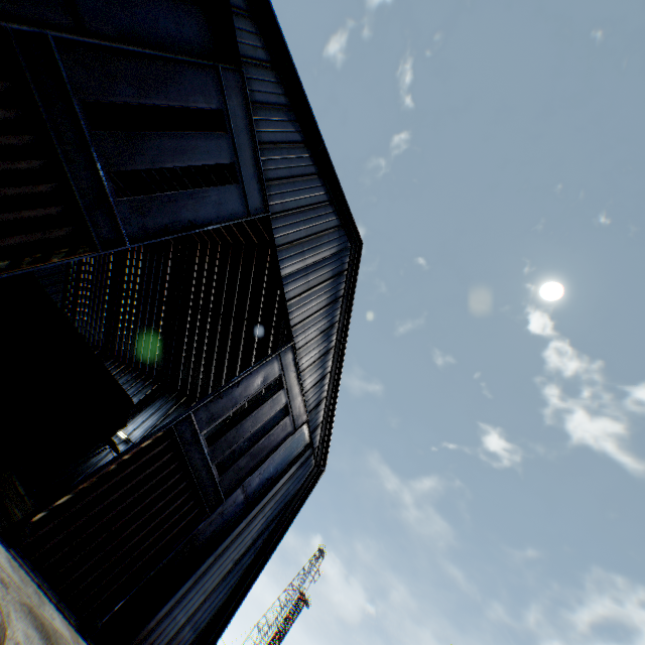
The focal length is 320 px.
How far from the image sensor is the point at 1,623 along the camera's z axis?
4691 mm

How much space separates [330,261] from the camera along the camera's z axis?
1647cm

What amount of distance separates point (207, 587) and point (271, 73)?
2028 cm

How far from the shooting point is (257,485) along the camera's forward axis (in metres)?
14.7

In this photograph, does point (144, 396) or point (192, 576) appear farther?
point (144, 396)

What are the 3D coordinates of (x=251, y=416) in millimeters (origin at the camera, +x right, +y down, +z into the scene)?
(-2974, 3945, 13500)

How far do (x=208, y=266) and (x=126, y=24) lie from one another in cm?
1865

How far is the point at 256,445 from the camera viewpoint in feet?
45.9

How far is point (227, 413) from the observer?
490 inches

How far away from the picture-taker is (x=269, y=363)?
13.9m

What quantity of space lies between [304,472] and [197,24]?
62.9 ft

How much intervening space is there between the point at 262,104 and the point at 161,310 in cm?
2370

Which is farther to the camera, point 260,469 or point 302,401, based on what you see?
point 302,401

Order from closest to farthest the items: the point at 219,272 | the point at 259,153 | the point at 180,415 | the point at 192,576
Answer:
the point at 180,415 → the point at 259,153 → the point at 192,576 → the point at 219,272

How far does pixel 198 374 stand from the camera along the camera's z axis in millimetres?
26359

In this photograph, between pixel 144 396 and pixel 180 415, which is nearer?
pixel 180 415

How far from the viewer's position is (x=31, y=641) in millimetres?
5352

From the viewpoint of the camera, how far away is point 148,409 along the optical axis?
88.5 feet

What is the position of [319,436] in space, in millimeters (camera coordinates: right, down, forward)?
(-142, 6445, 18172)

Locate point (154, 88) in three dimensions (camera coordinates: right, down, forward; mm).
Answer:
(-4545, -6346, 8734)

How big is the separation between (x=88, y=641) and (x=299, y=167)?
17474 millimetres

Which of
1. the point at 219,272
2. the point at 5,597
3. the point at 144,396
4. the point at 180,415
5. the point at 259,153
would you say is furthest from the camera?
the point at 144,396

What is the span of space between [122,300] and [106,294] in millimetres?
4525
